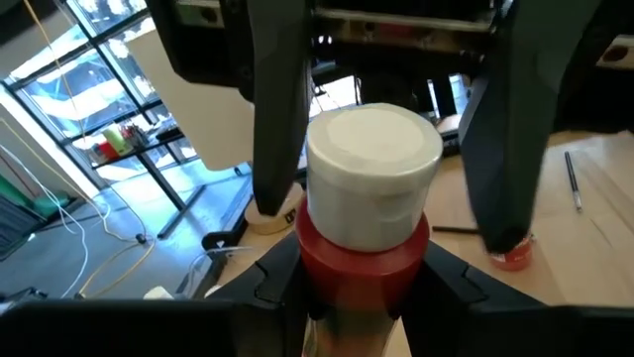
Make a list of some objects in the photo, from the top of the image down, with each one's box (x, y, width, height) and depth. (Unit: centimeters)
1. black metal desk: [92, 134, 114, 104]; 300.5 cm
2. red container: [98, 142, 21, 18]; 235.3 cm
3. round wooden disc: [245, 182, 58, 53]; 65.1 cm
4. red container: [488, 235, 44, 36]; 37.6 cm

